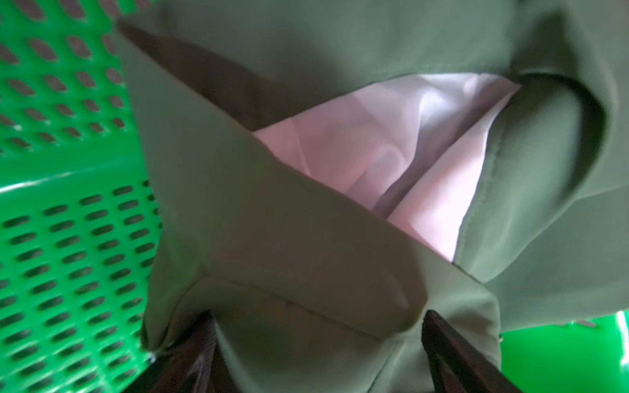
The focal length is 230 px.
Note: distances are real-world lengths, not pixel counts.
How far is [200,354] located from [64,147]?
0.09 metres

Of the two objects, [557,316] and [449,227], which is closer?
[449,227]

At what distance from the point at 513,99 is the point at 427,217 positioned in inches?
1.97

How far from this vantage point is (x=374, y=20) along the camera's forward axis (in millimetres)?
72

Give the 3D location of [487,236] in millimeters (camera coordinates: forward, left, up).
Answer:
(94, -70, -15)

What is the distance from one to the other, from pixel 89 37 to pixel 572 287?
0.22 meters

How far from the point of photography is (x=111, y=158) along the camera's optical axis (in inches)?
4.07

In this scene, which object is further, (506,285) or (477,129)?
(506,285)

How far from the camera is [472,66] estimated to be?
0.275 ft

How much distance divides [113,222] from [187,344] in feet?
0.23

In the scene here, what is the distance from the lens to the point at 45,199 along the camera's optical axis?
97 mm

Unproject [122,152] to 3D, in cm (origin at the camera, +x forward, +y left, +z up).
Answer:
(10.4, 8.3, 1.8)

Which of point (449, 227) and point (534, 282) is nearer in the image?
point (449, 227)

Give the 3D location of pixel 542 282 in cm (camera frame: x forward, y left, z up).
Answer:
(12.3, -12.1, -4.3)

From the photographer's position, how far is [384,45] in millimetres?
77

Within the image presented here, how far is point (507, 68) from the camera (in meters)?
0.08

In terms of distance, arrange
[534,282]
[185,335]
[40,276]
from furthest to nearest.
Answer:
[534,282] > [40,276] > [185,335]

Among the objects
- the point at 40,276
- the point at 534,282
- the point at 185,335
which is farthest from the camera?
the point at 534,282

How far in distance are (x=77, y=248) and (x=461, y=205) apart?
0.16m

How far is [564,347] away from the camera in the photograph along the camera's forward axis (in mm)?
136

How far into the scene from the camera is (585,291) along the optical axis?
0.383 feet

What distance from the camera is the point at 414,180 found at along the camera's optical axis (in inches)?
3.63

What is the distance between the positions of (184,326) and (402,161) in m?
0.09
